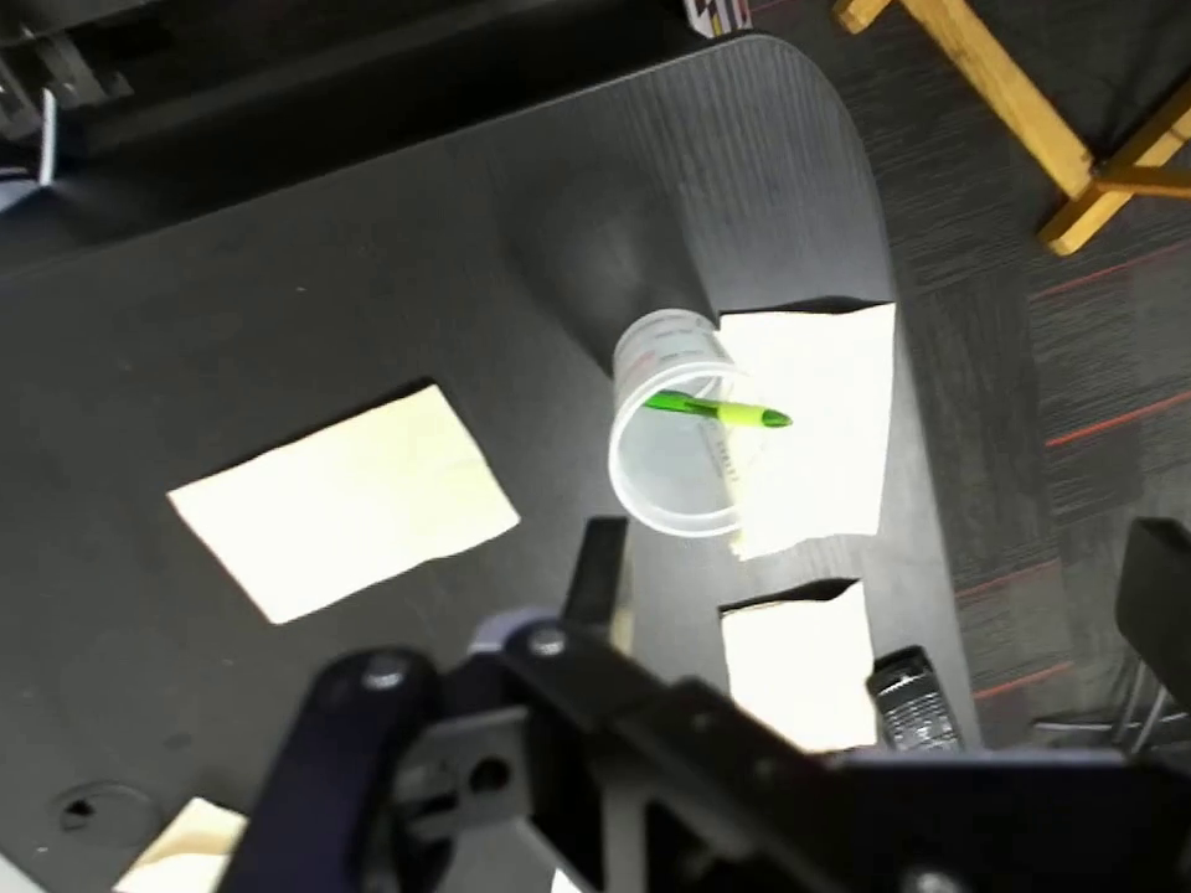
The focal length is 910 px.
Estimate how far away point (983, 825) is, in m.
0.086
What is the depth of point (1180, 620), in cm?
14.0
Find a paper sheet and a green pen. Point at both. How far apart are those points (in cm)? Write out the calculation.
Paper sheet: at (366, 500), depth ≈ 53.9 cm
Green pen: at (736, 413), depth ≈ 44.7 cm
Offset in the image plane ≈ 22.0 cm
Depth offset = 53.9 - 44.7 = 9.2 cm
Straight-line distance = √(offset in the image plane² + depth offset²) = √(22.0² + 9.2²) = 23.8 cm
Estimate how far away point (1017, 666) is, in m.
2.072
